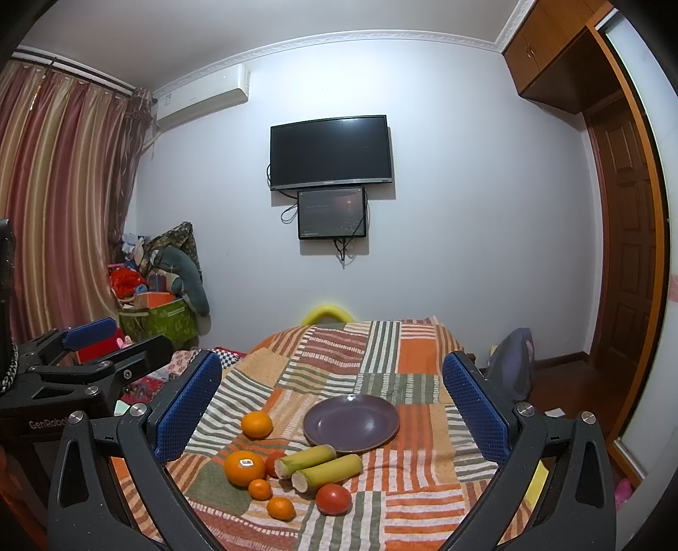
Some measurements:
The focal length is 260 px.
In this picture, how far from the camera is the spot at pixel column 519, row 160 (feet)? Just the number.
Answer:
4.2
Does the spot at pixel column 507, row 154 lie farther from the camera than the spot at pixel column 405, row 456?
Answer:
yes
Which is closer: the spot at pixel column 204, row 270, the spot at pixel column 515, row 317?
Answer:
spot at pixel column 515, row 317
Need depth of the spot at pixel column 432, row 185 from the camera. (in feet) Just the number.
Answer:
4.6
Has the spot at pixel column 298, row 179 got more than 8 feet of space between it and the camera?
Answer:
no
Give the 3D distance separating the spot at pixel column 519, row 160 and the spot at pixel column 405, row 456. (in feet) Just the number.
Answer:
6.0
